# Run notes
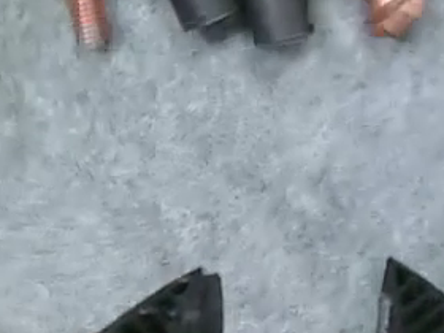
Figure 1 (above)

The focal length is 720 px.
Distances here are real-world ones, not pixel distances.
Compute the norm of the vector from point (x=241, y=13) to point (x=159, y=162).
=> approx. 0.049 m
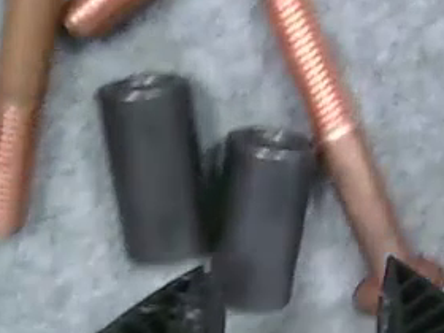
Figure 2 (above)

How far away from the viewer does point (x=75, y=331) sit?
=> approx. 0.159 m
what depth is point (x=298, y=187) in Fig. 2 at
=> approx. 0.138 m
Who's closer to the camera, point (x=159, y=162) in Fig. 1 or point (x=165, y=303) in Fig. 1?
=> point (x=165, y=303) in Fig. 1
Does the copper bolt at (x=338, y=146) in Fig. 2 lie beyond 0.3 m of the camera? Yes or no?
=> no
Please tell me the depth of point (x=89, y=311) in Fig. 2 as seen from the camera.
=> approx. 0.158 m
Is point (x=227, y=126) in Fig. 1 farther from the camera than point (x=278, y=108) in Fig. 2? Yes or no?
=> yes
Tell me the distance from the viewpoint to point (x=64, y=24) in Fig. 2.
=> approx. 0.138 m
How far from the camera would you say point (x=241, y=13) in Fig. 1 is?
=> approx. 0.205 m
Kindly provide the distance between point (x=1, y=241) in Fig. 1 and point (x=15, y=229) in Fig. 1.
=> approx. 0.006 m
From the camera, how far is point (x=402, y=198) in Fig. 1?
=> approx. 0.221 m
